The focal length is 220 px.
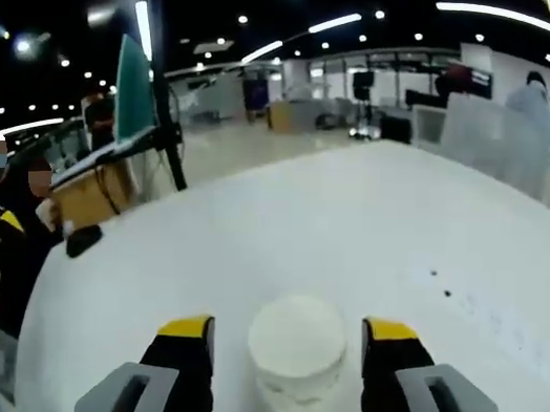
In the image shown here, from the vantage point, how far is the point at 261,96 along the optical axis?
5271 millimetres

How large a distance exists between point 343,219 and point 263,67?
19.282 ft

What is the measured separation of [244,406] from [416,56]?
19.369 feet

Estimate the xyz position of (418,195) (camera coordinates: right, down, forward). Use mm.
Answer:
(284, -26, 380)

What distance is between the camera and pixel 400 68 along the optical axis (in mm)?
3856

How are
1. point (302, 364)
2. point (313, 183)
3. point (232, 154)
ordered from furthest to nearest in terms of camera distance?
1. point (232, 154)
2. point (313, 183)
3. point (302, 364)

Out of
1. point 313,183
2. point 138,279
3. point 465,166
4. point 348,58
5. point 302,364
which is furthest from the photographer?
point 348,58

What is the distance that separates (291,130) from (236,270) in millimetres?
4992

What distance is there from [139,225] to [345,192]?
40.6cm

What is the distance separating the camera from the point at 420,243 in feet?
0.842

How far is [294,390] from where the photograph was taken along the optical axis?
86mm

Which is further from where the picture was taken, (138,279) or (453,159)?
(453,159)

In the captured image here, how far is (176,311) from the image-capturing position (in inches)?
7.91

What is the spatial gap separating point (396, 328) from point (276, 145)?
4216 millimetres

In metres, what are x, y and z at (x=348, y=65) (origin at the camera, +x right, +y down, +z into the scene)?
(1.774, -3.545, 4.538)

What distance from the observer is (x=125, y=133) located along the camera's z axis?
0.385 m

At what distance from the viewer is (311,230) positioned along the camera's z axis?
1.030 feet

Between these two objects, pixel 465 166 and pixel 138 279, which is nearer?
pixel 138 279

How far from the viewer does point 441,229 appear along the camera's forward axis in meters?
0.277

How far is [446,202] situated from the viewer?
34.6 centimetres

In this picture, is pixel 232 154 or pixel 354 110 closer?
pixel 232 154

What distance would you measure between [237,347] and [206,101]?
600.2cm

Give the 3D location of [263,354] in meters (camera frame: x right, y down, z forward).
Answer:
(-0.006, 0.068, 0.085)
